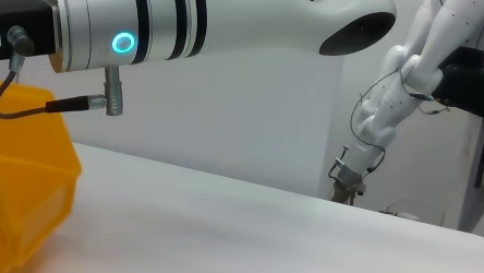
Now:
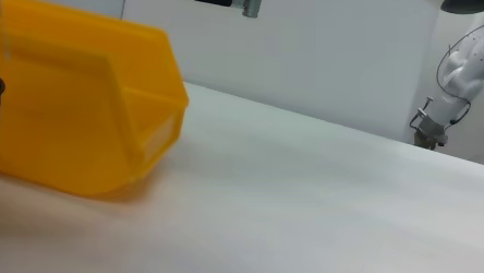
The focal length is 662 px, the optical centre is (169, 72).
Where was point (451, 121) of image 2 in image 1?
[368, 169]
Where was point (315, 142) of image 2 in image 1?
[227, 204]
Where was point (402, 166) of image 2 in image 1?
[319, 225]
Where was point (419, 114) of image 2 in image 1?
[337, 163]
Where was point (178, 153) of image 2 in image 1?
[74, 228]
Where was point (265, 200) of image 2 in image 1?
out of view
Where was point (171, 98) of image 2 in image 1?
[61, 167]
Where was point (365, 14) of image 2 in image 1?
[272, 66]
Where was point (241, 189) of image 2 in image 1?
[143, 266]
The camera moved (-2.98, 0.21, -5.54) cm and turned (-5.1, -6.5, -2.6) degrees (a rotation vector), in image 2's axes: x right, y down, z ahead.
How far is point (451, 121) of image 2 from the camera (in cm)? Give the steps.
In image 1: (368, 169)
Lens distortion: small
With the camera's turn undone = (368, 169) rotated by (5.1, 6.5, 2.6) degrees = (447, 123)
Disparity in x = 447 - 451 = -4 px, too small to triangulate
Estimated depth ~ 200.4 cm
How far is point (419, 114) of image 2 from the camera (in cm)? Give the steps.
In image 1: (337, 163)
Lens distortion: small
With the camera's turn undone = (337, 163) rotated by (5.1, 6.5, 2.6) degrees = (415, 115)
Disparity in x = 415 - 419 = -4 px, too small to triangulate
Estimated depth ~ 210.1 cm
